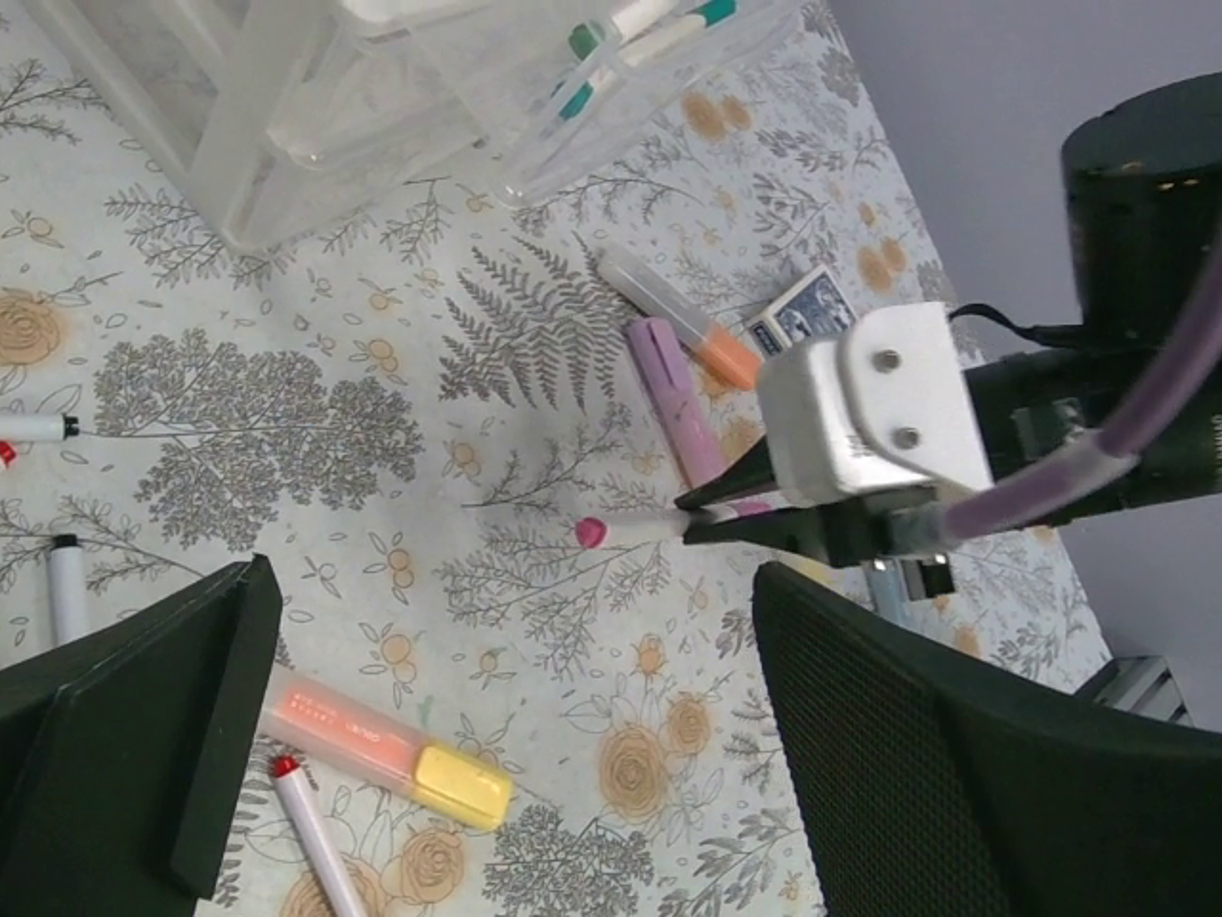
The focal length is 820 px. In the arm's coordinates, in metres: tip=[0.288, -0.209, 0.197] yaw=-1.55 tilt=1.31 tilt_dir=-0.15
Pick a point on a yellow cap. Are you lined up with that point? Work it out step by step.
Yellow cap: at (464, 788)
Spot straight below the gripper: (239, 685)
Error right in the image ≈ 0.084 m
Error up in the image ≈ -0.034 m
Image right, in the arm's axes = (cos(yaw), sin(yaw)) = (cos(-1.55), sin(-1.55)) = (0.021, -1.000)
Image up, in the arm's axes = (-sin(yaw), cos(yaw)) = (1.000, 0.021)
Move = error right × image right + error up × image up = 0.084 × (0.021, -1.000) + (-0.034) × (1.000, 0.021) = (-0.032, -0.085) m
New position = tip + move = (0.288, -0.209) + (-0.032, -0.085) = (0.256, -0.294) m
Length of the move = √((-0.032)² + (-0.085)²) = 0.091 m
Lined up (within 0.02 m)? 0.091 ≥ 0.02, so no
